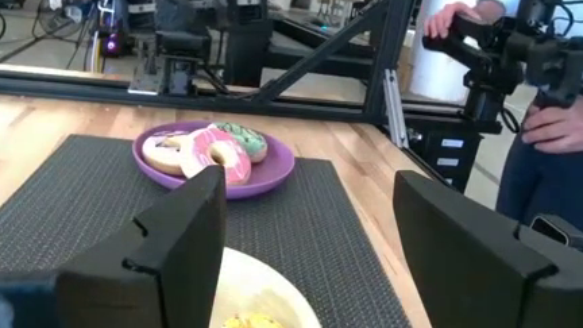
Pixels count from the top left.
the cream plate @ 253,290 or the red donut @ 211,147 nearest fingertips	cream plate
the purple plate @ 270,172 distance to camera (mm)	473
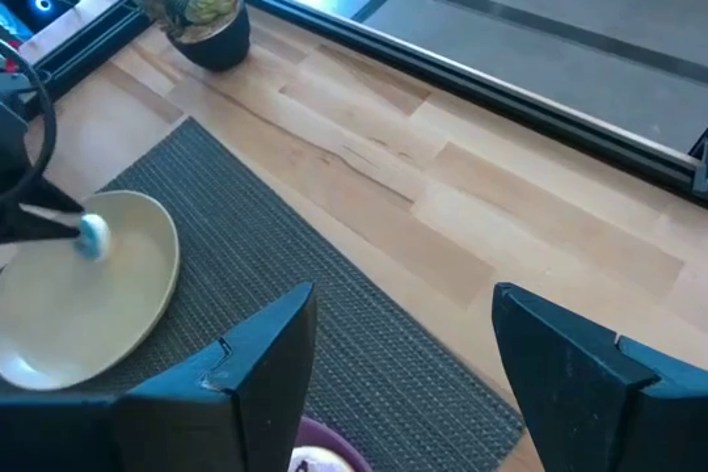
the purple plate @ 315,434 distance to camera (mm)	294
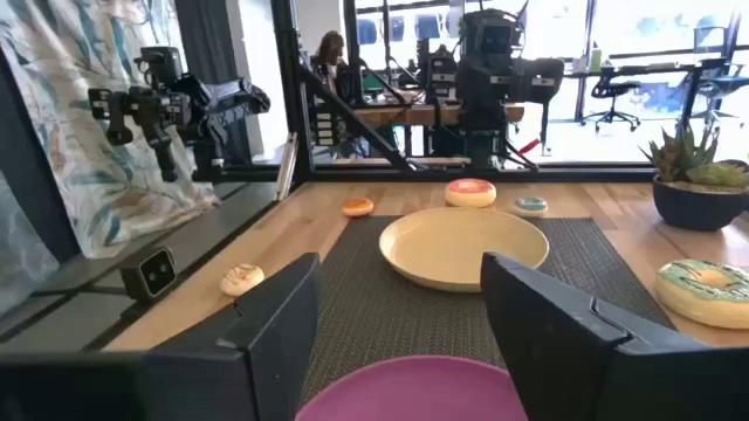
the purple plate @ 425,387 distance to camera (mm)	284
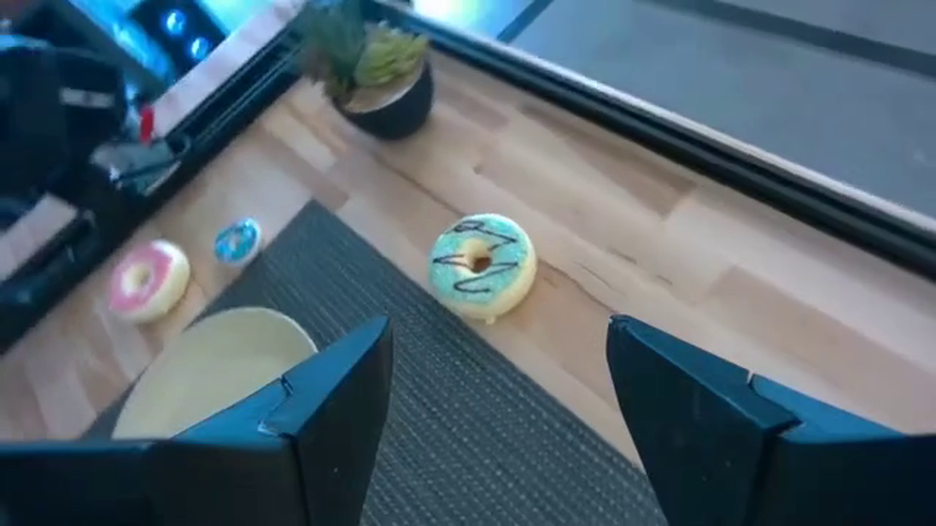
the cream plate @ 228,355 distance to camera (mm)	398
